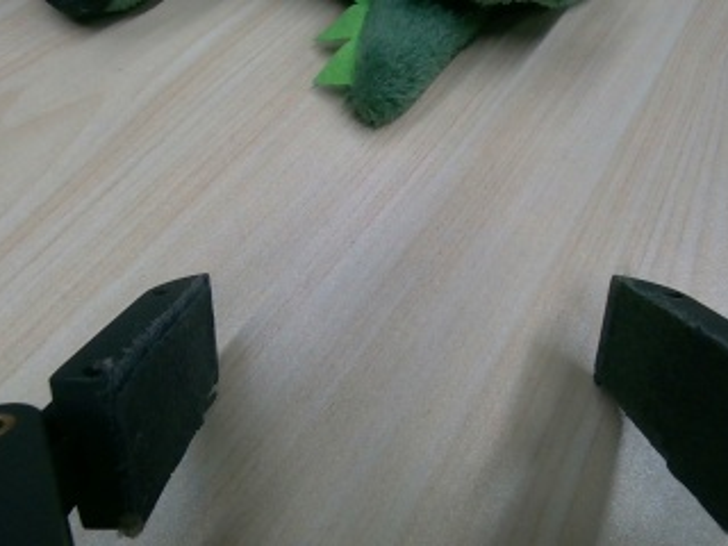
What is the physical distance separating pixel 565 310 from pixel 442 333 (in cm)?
2.8

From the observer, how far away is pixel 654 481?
9.4 centimetres

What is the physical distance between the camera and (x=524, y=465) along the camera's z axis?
0.10 metres

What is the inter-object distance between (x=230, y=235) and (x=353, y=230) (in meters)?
0.03

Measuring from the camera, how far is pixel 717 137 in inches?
5.31

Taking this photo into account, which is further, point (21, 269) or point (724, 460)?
point (21, 269)

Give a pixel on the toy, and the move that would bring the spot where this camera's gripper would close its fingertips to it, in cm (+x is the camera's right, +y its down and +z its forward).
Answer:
(394,58), offset (-0.2, -6.3, 1.4)

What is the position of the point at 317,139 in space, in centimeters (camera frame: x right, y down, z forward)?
(-1.3, -3.6, 13.4)

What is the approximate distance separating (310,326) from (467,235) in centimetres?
4.4

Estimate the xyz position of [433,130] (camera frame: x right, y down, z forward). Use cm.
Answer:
(1.9, -3.9, 13.6)

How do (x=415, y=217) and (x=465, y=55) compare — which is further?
(x=465, y=55)

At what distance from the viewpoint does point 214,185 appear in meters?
0.13

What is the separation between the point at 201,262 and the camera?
116 mm

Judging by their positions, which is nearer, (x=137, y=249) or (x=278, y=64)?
(x=137, y=249)

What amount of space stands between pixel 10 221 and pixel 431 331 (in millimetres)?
106

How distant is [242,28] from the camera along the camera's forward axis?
15.6cm

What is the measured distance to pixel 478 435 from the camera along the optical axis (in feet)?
0.32

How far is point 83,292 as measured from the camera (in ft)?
0.37
